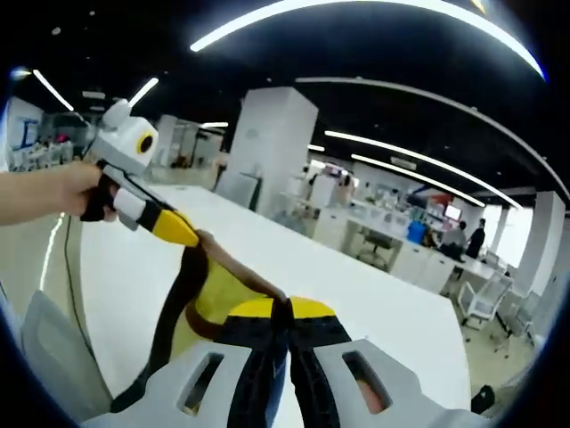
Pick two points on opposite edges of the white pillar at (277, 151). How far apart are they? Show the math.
Real size ≈ 144.4 cm
Opposite edges: (233, 140), (306, 159)
Size in the image = √((306 - 233)² + (159 - 140)²) = 75 px
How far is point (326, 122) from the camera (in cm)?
430.5
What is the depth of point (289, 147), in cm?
318.4
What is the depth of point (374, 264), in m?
2.88
